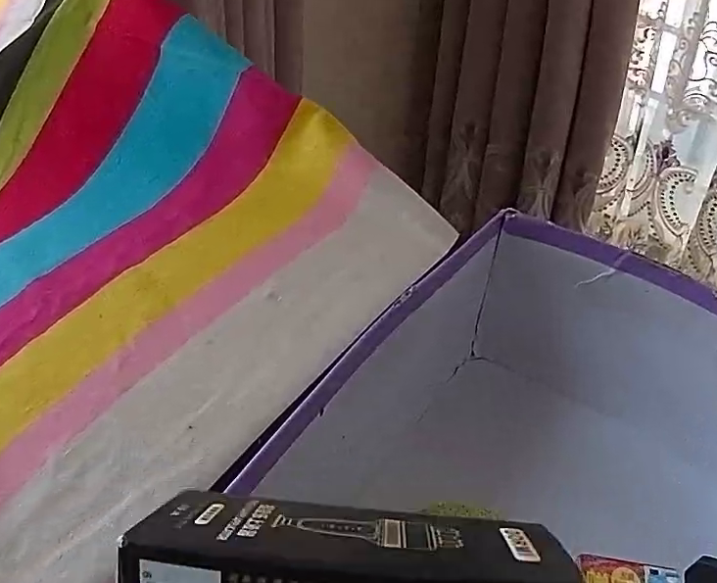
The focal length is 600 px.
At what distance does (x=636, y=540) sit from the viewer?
0.970ft

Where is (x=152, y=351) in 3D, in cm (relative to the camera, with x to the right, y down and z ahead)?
(-8.8, 2.3, 24.8)

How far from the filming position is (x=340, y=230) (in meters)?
0.331

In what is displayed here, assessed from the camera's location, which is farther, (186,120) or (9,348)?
(186,120)

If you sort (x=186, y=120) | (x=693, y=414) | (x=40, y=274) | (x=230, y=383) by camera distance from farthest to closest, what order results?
(x=186, y=120), (x=693, y=414), (x=40, y=274), (x=230, y=383)

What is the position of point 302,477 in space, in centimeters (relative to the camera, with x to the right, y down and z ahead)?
(-2.2, 7.3, 23.0)

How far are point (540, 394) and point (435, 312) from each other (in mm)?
122

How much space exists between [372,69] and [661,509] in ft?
2.433

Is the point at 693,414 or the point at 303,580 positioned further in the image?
the point at 693,414

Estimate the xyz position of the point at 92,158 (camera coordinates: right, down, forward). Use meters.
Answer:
(-0.177, -0.099, 0.381)

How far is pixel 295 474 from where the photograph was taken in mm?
225

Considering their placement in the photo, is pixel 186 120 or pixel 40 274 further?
pixel 186 120

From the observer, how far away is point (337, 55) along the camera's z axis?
788 millimetres

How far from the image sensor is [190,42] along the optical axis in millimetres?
368

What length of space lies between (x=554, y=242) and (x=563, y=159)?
638 mm

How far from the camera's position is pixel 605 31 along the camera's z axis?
0.770 m

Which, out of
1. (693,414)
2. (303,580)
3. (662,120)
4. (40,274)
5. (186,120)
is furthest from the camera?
(662,120)

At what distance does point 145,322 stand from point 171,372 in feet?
0.125

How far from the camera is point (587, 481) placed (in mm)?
326

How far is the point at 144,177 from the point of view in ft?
1.213

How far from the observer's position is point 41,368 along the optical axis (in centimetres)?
23.8

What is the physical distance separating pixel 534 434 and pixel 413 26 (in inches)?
30.36

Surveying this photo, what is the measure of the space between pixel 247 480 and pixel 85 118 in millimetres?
311
